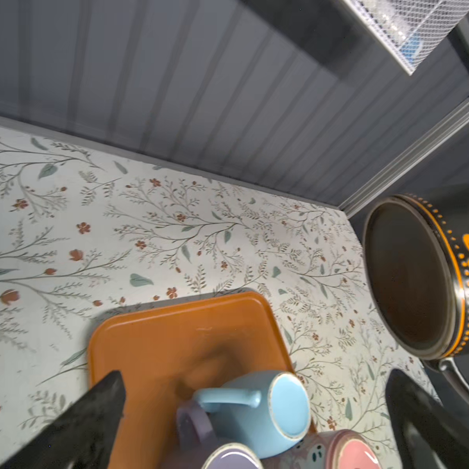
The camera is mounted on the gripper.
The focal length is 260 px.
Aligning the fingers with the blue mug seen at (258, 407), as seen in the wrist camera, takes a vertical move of 17 cm down.
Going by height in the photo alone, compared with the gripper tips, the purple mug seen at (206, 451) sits lower.
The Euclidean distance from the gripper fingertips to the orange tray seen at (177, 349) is 28 cm.
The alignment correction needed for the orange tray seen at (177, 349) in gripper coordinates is 10 cm to the left and 19 cm down.
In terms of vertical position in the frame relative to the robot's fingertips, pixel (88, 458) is further down.
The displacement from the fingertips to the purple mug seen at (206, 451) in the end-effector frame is 4 cm to the left, 17 cm down and 6 cm forward.
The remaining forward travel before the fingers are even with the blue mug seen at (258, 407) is 10 cm.
